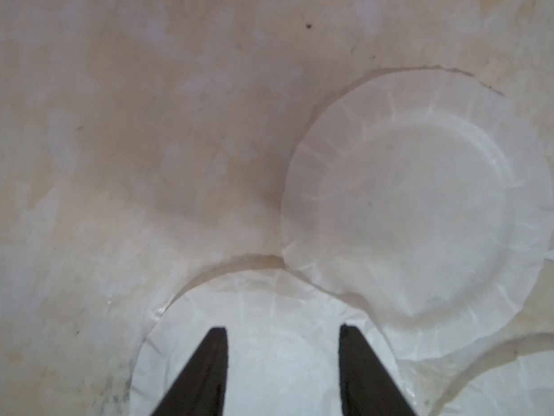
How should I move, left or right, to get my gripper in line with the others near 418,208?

To reach the others near 418,208, the hand has to go right.

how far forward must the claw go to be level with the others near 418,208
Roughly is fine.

In the gripper's forward direction, the gap from the tips to the others near 418,208 measures 0.05 meters.

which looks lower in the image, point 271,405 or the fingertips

In the image, point 271,405 appears lower than the fingertips.

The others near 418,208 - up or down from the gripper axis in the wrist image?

In the gripper's camera frame, the direction toward the others near 418,208 is up.

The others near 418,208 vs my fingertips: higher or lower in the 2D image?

In the 2D image, the others near 418,208 appears higher than the fingertips.

